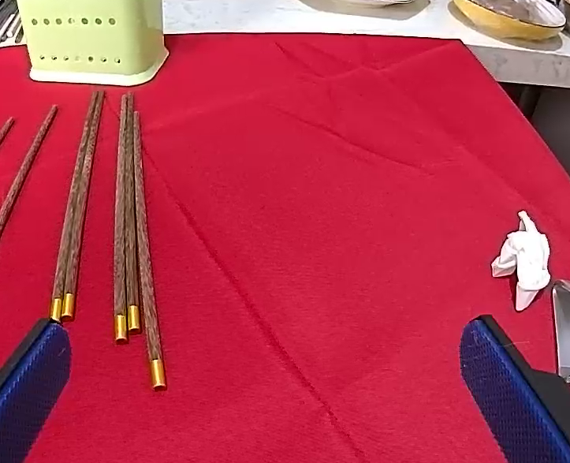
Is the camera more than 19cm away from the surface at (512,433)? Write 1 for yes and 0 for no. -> 0
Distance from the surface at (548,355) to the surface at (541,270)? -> 5.4cm
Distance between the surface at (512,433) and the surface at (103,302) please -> 24.1cm
